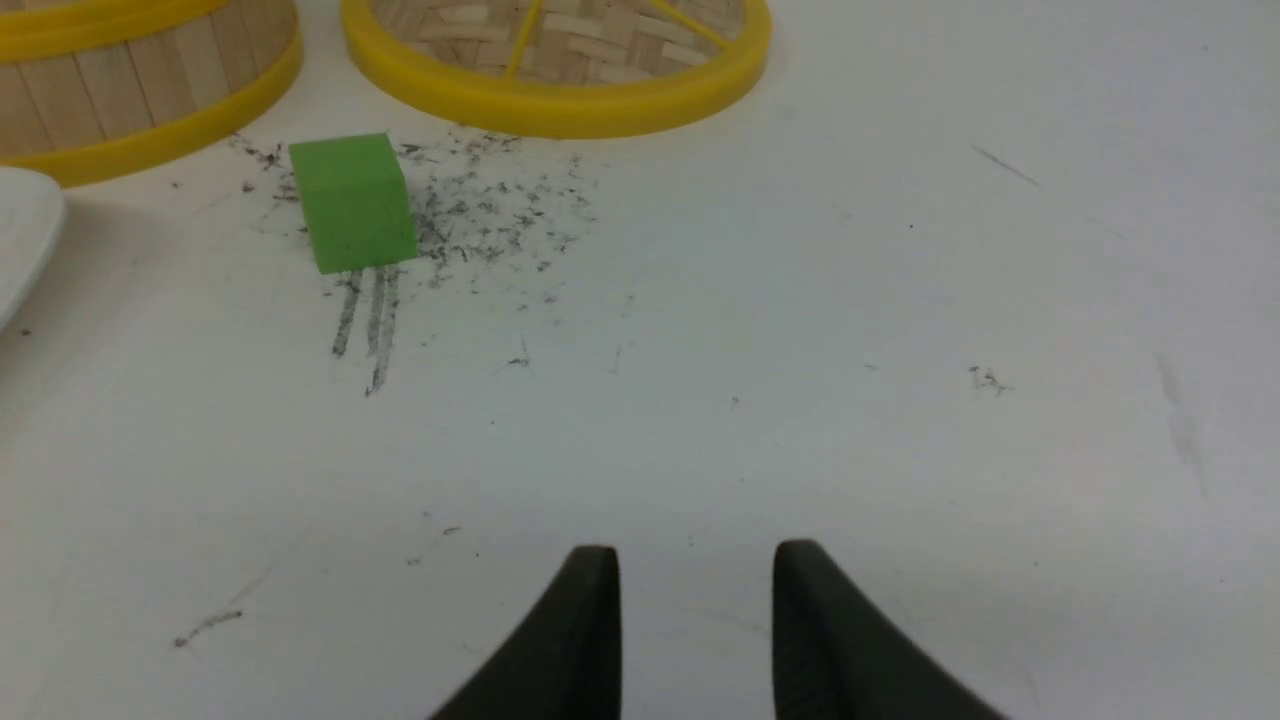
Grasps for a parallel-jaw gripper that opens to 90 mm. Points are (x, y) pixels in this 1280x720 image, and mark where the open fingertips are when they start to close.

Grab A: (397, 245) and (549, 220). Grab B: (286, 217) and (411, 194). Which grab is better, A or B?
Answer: B

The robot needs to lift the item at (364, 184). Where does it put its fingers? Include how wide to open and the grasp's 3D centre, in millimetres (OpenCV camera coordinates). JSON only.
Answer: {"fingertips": [[276, 235], [435, 211]], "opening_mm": 57, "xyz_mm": [-112, -56, 336]}

